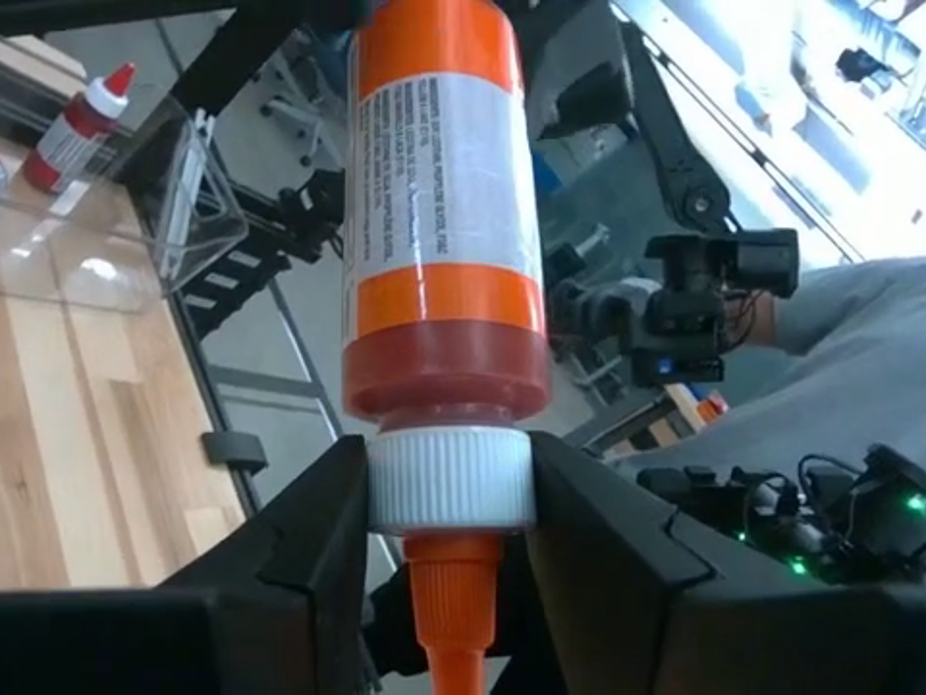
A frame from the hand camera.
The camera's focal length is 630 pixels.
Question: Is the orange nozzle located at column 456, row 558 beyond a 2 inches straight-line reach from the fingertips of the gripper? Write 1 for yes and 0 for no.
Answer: 0

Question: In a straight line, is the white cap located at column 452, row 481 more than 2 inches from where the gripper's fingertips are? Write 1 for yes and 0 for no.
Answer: 0

